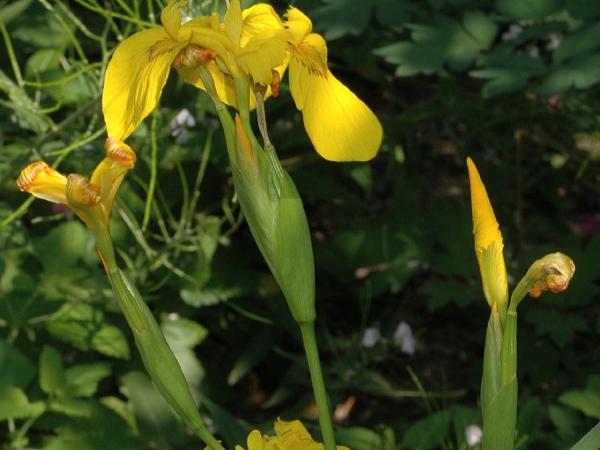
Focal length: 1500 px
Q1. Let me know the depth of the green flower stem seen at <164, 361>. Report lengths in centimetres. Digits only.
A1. 44.3

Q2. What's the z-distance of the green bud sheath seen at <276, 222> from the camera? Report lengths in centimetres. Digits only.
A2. 43.9

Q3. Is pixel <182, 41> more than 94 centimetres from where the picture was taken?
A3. no

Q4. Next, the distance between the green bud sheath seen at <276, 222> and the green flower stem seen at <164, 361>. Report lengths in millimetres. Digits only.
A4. 53

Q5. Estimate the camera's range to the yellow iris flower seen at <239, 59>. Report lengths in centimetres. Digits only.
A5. 44.6

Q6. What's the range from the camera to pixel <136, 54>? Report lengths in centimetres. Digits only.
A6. 45.2

